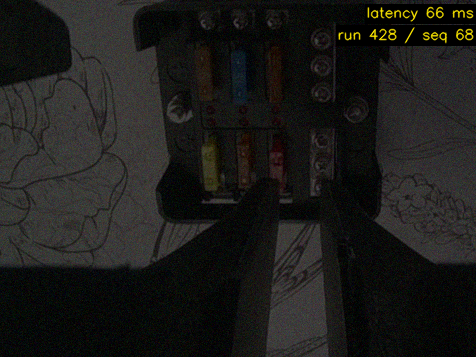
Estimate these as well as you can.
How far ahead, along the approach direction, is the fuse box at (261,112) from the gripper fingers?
Approx. 3.9 centimetres.
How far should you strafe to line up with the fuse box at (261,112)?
1.1 centimetres left.
